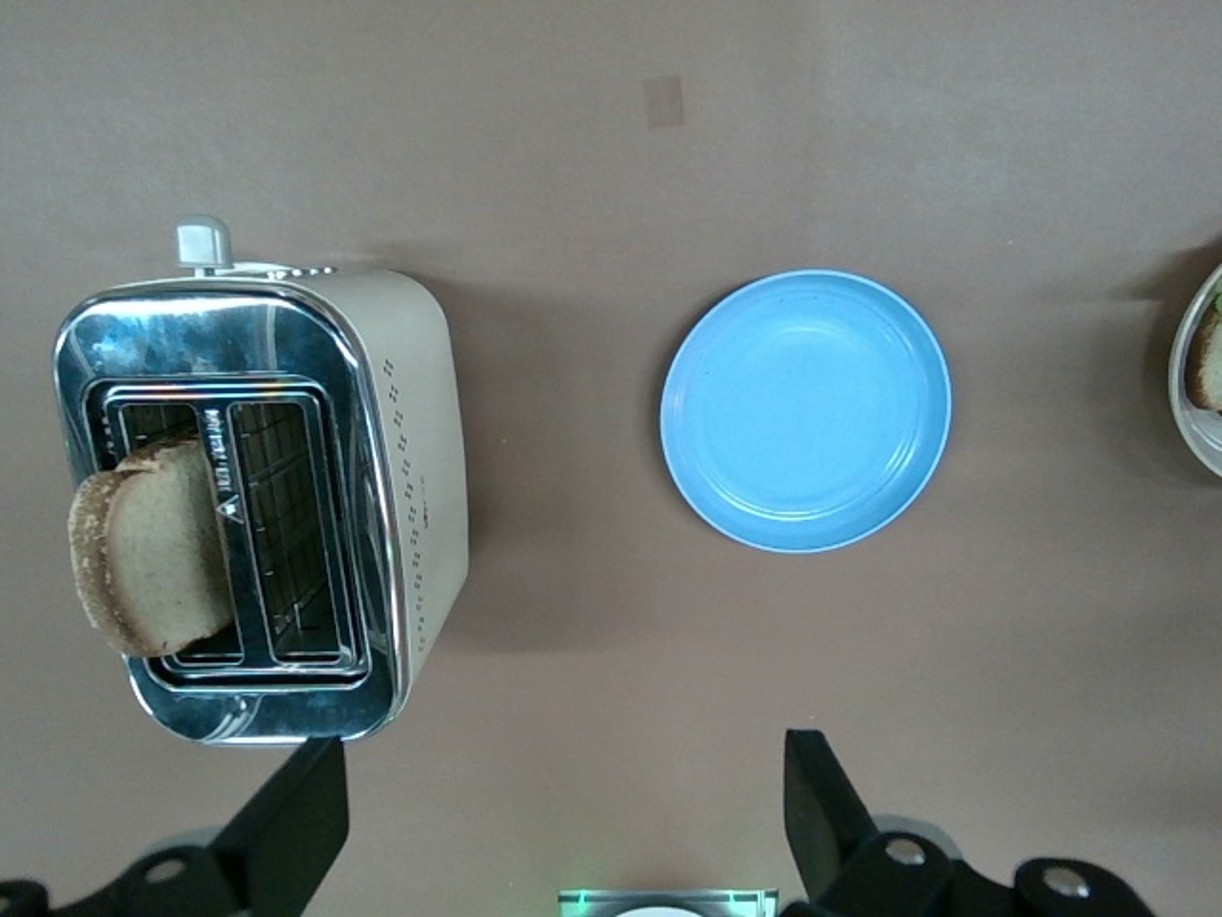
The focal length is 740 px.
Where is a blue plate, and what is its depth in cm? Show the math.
Pixel: (808, 390)
Edges: (661, 410), (949, 410)
Size in the image = 949 - 661 = 288 px
True size: about 19.9 cm
Distance from the camera = focal length * true size / size in the image = 740 * 19.9 / 288 = 51.1 cm
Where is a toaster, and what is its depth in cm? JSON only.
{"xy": [308, 373], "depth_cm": 34.0}
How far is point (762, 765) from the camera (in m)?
0.616
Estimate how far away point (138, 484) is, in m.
0.336
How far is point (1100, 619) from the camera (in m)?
0.574
